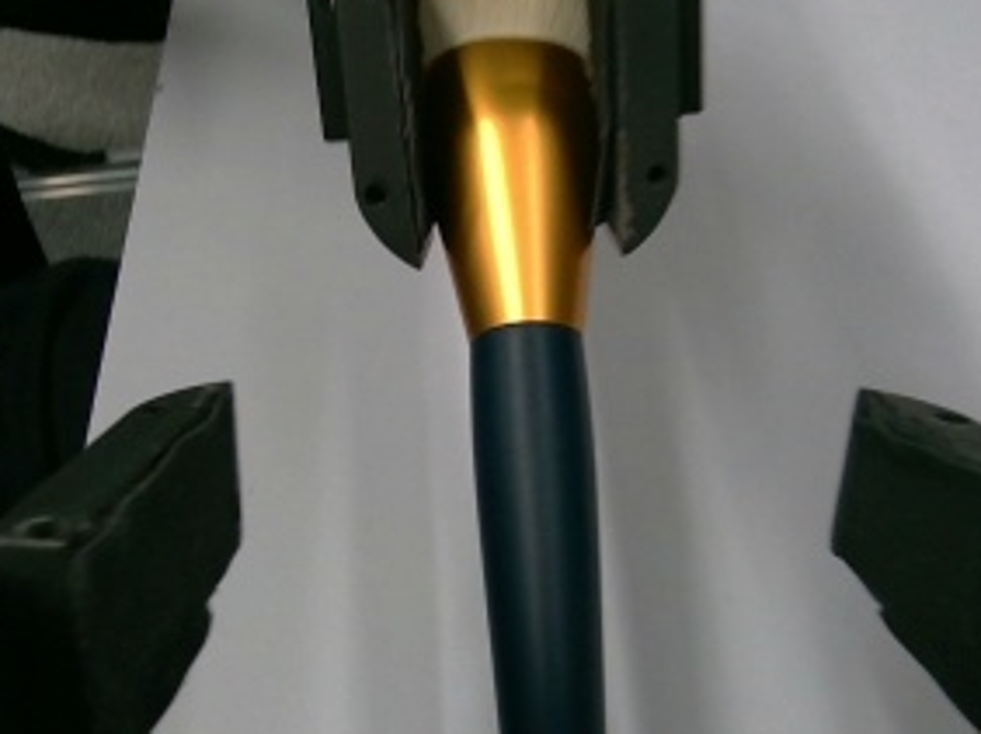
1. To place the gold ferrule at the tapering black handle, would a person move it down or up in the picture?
down
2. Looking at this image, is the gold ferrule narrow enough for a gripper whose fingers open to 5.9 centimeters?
yes
